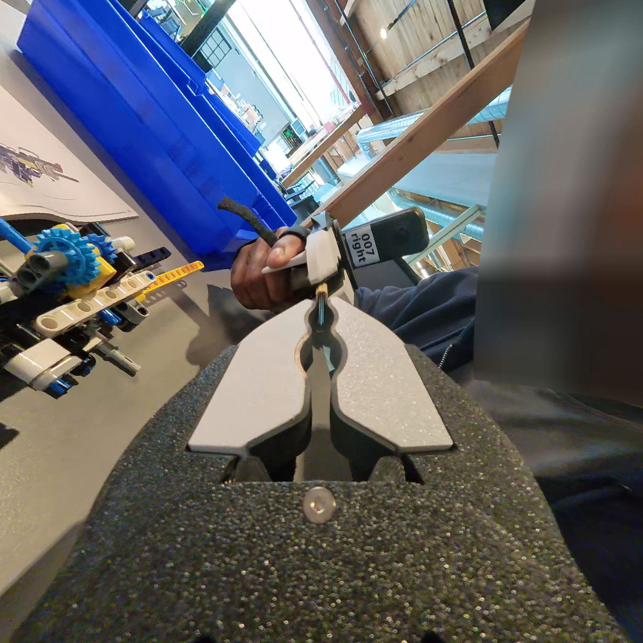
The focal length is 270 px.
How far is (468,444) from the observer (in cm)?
6.4

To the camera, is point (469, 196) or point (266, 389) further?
point (469, 196)

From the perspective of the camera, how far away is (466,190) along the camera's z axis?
11.010 feet

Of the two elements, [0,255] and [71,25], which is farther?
[71,25]

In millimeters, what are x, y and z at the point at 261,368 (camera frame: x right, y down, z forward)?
(-19, 15, 85)

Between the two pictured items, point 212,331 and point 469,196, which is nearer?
point 212,331

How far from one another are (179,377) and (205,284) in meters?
0.131

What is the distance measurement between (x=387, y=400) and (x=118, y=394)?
0.143 meters

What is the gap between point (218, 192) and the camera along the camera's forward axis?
0.923ft

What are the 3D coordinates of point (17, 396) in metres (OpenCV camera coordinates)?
(-0.124, 0.030, 0.110)

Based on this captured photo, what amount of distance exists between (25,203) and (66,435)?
0.129 meters

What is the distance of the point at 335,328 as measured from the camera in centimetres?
10.3

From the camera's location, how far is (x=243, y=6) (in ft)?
14.719

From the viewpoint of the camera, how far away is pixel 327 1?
175.44 inches

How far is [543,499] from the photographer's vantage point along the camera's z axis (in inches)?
2.15

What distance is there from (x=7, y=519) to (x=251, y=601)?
10.8 centimetres

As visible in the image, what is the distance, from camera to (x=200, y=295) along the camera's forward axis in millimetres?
264

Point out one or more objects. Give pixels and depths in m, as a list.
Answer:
- grey table (69, 435): 0.115 m
- part-built lego model (69, 278): 0.105 m
- yellow beam (177, 273): 0.211 m
- blue bin (156, 122): 0.272 m
- instruction sheet (52, 181): 0.195 m
- thin blue axle (320, 313): 0.130 m
